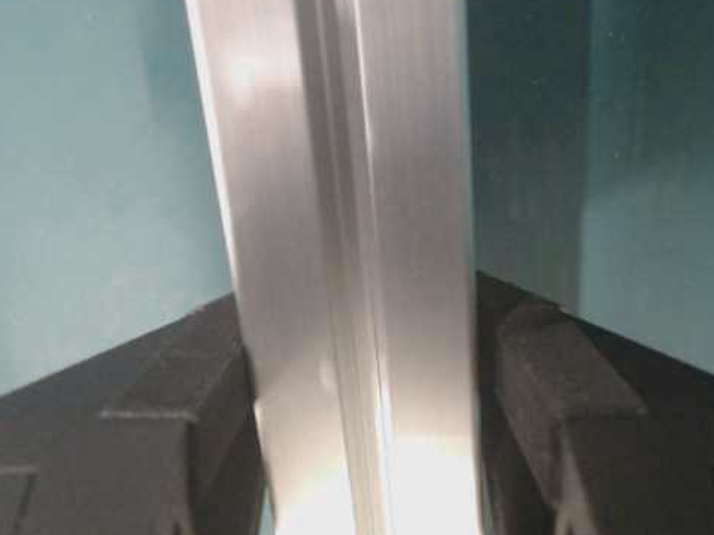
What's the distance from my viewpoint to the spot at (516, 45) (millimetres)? 153
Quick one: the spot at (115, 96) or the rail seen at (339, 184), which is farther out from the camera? spot at (115, 96)
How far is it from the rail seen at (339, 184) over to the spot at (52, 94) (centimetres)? 7.3
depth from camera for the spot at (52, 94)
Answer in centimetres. 16.7
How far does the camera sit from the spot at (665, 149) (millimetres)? 161
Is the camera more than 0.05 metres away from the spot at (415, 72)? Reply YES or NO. YES
